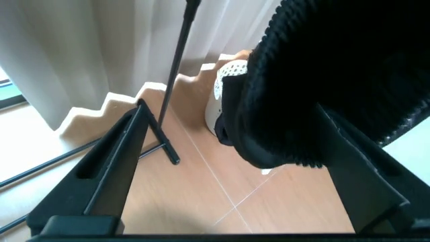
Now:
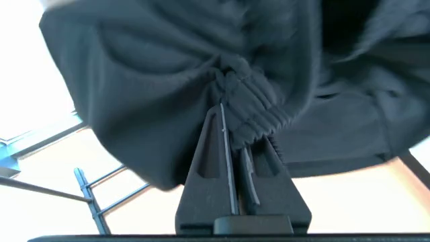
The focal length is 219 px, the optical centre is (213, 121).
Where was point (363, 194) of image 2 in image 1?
[320, 195]
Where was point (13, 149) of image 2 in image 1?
out of view
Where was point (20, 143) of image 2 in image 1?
out of view
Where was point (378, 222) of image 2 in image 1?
[333, 223]
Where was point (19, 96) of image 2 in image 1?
out of view
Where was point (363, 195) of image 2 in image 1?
[320, 197]
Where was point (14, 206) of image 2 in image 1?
out of view
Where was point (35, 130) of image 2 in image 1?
out of view
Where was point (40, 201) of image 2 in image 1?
out of view
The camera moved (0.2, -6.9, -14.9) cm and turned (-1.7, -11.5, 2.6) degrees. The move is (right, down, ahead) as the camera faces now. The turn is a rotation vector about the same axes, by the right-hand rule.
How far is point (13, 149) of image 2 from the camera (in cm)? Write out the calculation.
Match in image 1: out of view, so can't triangulate
Depth ≈ 115.3 cm
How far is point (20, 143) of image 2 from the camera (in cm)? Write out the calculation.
Match in image 1: out of view, so can't triangulate
Depth ≈ 116.7 cm
